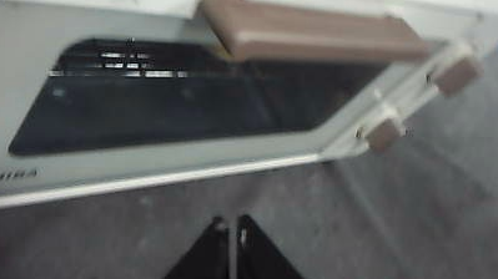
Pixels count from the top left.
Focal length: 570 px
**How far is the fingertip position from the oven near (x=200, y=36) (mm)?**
115 millimetres

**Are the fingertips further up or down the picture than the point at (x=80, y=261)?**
up

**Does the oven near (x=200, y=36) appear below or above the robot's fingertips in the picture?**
above

